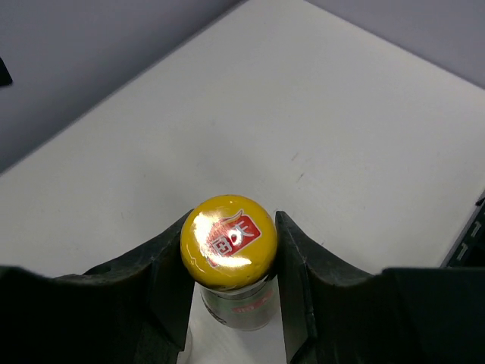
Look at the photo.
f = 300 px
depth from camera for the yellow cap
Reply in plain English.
The distance from the camera to the yellow cap is 102 mm.
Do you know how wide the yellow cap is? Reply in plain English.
A gripper closing on the yellow cap needs an opening of about 33 mm.
